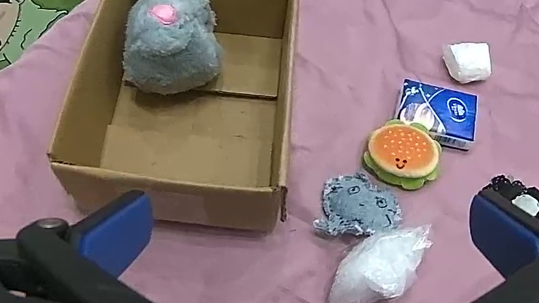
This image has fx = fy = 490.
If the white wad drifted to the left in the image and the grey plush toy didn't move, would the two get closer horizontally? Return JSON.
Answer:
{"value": "yes"}
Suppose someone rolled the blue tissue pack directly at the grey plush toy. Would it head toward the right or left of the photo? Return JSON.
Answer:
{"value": "left"}
